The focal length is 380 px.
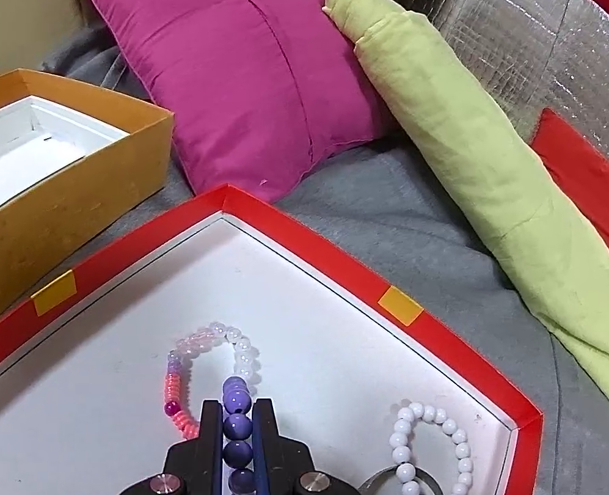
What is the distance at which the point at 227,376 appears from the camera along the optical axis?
0.560 ft

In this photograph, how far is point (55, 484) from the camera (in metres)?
0.103

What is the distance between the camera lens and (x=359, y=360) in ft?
0.680

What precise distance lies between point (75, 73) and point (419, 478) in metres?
0.452

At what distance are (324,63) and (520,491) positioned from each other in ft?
1.211

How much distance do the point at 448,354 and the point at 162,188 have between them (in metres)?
0.229

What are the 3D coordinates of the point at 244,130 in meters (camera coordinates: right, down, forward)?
(-0.043, -0.090, 0.276)

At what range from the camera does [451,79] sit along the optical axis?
0.318 metres

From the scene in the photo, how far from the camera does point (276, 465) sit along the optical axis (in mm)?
80

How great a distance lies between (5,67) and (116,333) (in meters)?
0.320

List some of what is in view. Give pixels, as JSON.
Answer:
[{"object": "purple bracelet", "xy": [238, 454]}, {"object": "pink bracelet", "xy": [180, 396]}]

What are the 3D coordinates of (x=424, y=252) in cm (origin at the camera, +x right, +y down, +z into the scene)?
(10.8, 0.2, 32.6)

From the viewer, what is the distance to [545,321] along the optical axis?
0.362 metres

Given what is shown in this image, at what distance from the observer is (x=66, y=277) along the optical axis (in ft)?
0.492

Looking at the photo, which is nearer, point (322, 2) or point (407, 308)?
point (407, 308)

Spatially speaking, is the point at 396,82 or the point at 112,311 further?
the point at 396,82

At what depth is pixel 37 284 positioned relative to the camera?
16.9cm

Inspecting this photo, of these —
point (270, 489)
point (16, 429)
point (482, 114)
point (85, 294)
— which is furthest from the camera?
point (482, 114)
